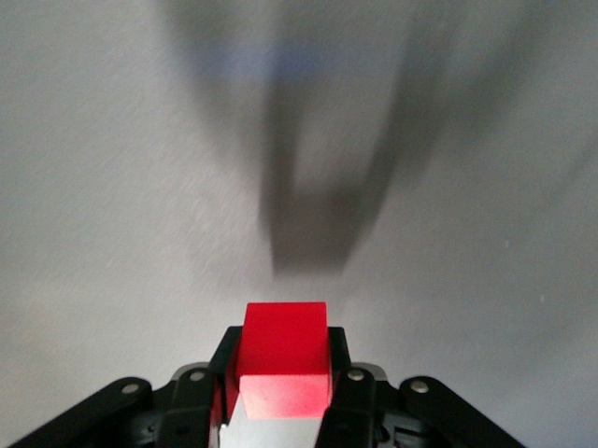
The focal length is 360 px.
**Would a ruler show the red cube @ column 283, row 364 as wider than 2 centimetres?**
yes

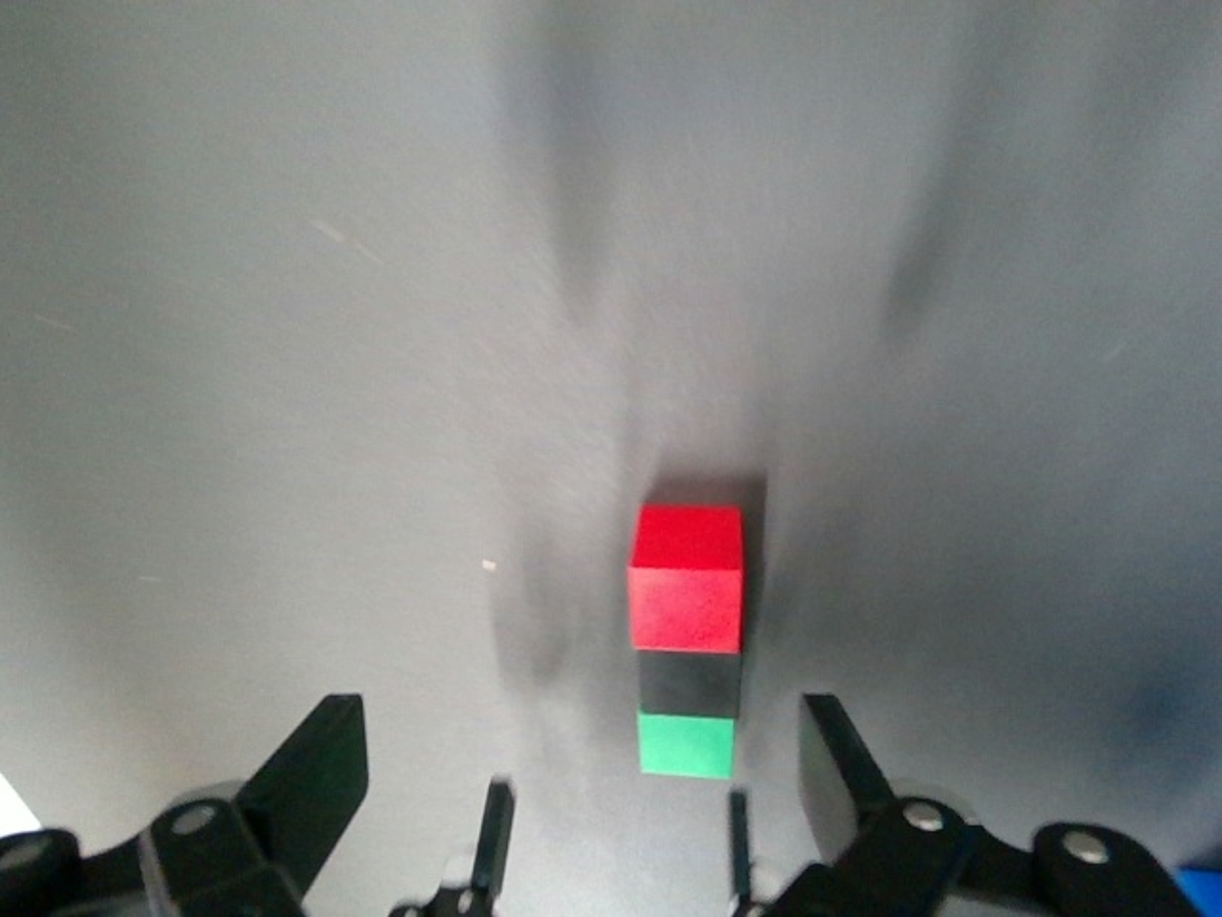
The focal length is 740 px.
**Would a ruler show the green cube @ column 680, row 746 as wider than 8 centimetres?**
no

